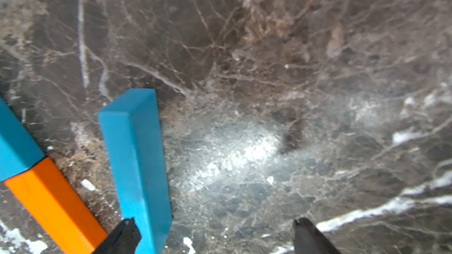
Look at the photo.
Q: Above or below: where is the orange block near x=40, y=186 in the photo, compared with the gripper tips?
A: above
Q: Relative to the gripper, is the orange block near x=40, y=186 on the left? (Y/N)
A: Y
